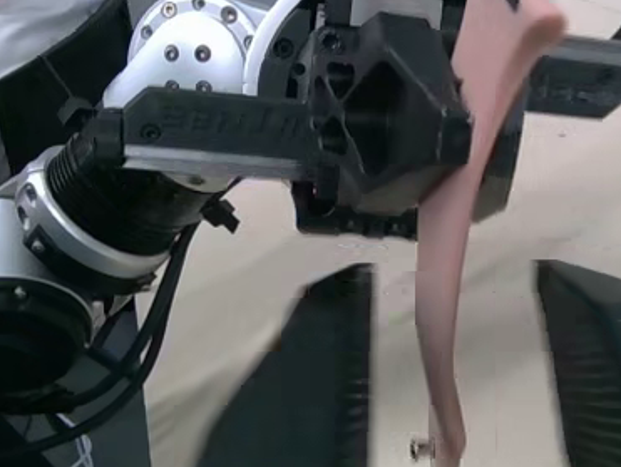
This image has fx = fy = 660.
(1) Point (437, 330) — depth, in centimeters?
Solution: Estimated at 9.2 cm.
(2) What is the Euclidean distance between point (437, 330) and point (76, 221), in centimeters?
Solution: Looks like 20.1 cm.
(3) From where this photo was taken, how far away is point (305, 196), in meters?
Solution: Approximately 0.148 m.
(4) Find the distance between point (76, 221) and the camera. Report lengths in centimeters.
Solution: Estimated at 26.2 cm.
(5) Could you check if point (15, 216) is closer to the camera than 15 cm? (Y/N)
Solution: N
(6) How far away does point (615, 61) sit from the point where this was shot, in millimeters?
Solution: Somewhere near 138 mm.
